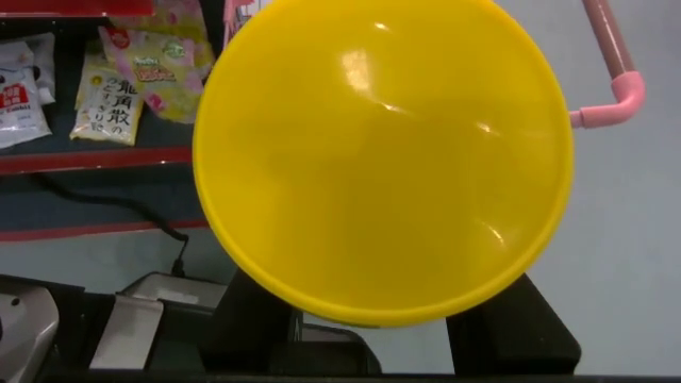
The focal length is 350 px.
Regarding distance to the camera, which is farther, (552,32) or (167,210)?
(552,32)

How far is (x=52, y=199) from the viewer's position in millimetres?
1112

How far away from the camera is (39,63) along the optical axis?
766 mm

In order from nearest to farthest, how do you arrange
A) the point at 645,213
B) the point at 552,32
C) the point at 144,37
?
the point at 144,37 < the point at 645,213 < the point at 552,32

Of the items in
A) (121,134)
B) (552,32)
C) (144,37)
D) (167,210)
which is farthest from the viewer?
(552,32)

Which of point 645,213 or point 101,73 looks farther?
point 645,213

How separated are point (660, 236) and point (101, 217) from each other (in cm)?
208.0

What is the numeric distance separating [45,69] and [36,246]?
0.660 meters

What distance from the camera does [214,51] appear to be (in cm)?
76.5

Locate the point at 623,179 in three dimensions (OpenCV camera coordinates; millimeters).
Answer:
(1175, -59, 1433)

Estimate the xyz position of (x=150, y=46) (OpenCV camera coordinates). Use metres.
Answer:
(-0.348, -0.271, 0.633)

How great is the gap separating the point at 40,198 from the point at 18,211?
2.90 inches

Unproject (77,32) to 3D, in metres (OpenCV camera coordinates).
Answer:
(-0.616, -0.378, 0.805)

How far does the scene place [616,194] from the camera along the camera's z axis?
4.635 feet

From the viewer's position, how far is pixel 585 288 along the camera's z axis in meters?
1.309

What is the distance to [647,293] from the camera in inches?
52.47

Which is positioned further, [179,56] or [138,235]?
[138,235]

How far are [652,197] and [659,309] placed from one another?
44.4 cm

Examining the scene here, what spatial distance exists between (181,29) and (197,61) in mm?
90

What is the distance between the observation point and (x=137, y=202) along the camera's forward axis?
113.2 cm

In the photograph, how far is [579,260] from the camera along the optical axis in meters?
1.330

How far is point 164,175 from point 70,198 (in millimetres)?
300

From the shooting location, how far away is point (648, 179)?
144.6 cm
